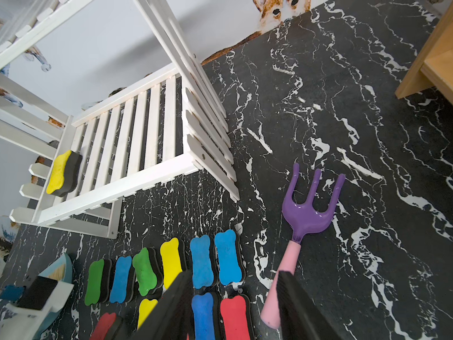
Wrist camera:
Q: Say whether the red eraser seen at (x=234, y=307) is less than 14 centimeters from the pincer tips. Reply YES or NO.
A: NO
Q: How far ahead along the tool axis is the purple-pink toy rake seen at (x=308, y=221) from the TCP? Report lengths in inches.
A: 6.1
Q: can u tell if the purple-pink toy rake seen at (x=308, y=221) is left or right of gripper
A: right
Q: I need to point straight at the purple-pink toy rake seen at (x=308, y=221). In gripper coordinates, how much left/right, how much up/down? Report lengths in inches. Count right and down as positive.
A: 4.1, 3.7
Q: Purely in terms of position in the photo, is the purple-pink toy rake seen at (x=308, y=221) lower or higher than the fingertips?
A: higher
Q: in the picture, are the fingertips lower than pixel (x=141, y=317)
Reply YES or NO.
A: NO
